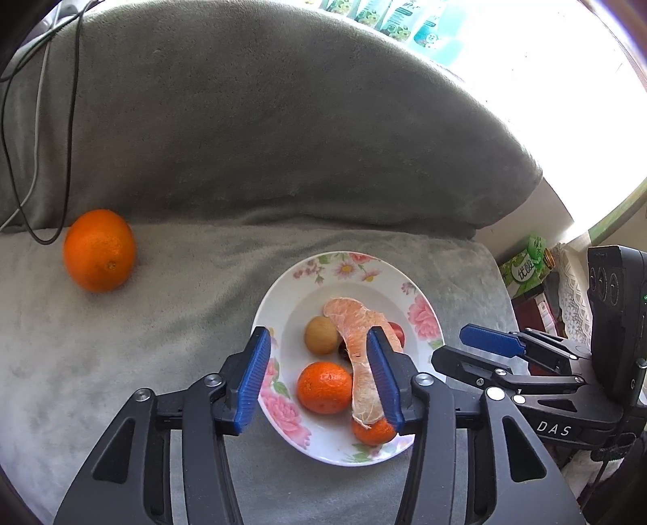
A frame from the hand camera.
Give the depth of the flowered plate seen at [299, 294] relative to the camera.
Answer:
19.6 centimetres
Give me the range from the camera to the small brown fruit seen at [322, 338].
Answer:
18.5 centimetres
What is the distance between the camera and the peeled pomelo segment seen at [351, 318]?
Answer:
19.2 centimetres
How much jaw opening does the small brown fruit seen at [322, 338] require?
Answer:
2.6 centimetres
